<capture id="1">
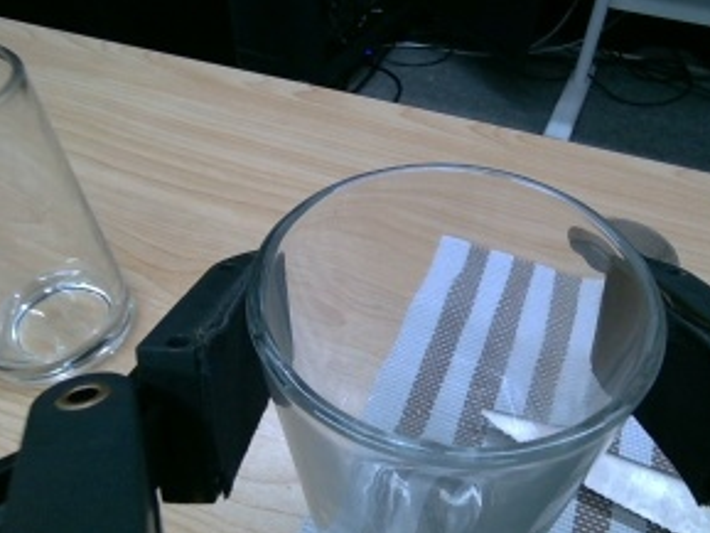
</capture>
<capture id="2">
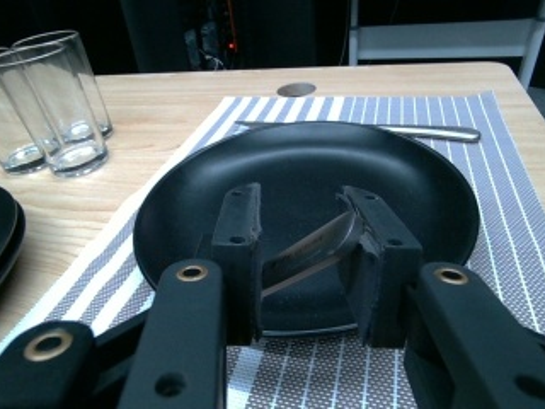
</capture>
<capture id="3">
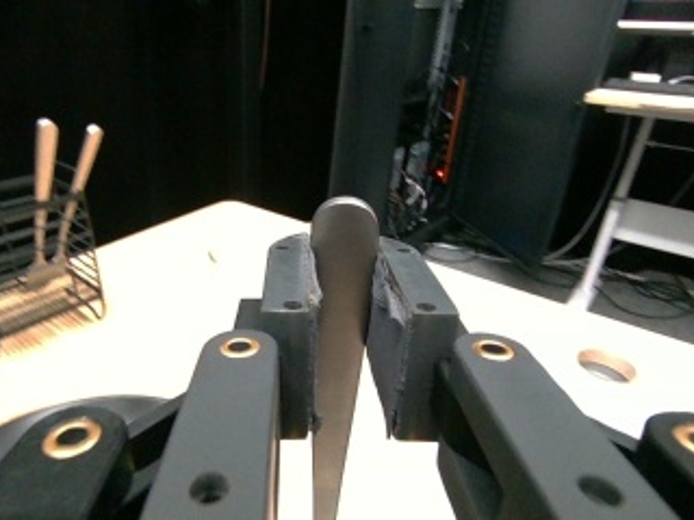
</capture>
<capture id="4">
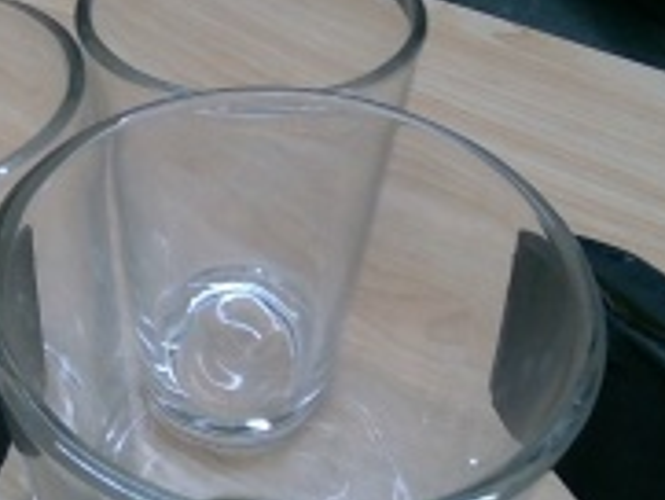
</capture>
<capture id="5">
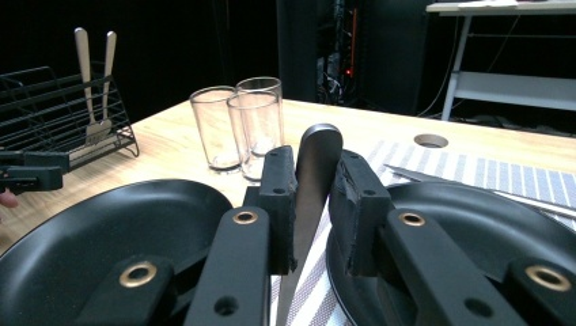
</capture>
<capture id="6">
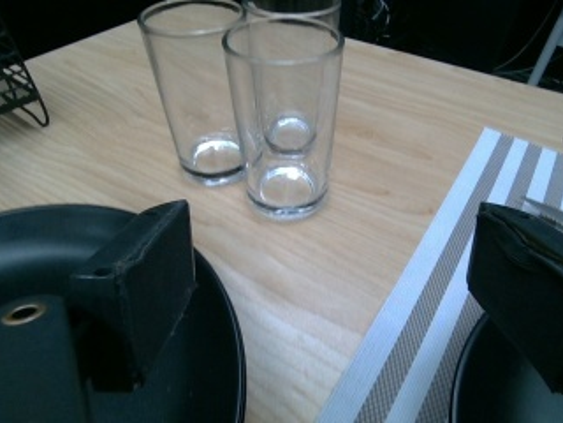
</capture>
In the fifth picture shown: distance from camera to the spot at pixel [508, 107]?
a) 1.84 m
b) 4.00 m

a

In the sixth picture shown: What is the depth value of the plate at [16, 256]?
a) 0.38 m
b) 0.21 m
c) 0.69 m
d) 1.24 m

b

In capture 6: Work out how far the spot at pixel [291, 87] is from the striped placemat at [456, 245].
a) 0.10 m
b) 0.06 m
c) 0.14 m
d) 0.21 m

c

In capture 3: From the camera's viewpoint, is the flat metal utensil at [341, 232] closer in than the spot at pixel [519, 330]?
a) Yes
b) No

a

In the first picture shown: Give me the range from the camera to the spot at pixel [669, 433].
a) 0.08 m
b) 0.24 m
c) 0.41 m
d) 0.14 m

a

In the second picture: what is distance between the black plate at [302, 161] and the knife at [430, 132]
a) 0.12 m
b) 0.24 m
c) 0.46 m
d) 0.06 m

a

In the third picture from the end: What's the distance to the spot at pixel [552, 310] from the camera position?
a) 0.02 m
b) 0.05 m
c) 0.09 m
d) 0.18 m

c

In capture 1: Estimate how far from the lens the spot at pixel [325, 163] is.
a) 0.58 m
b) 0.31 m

b

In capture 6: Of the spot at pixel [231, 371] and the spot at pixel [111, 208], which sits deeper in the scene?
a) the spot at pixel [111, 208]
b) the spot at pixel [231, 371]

a

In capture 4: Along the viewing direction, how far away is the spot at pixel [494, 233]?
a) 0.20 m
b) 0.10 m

b

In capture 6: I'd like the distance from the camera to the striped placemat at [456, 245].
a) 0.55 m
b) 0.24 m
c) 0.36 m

b

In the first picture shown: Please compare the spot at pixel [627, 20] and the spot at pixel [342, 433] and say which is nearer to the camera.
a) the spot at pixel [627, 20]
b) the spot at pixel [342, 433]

b

